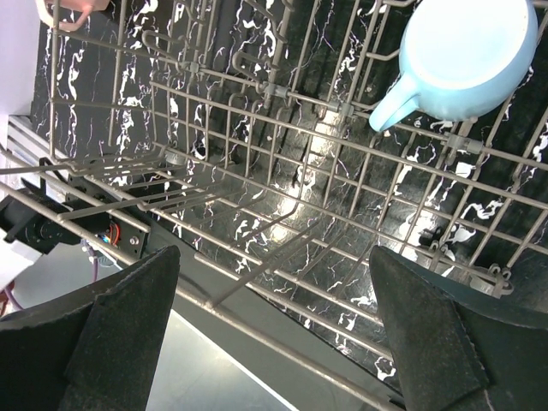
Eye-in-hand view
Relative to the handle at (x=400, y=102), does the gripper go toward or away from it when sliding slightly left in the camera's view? away from
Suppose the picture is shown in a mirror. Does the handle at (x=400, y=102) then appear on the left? yes
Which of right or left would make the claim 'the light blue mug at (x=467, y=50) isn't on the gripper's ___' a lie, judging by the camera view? right
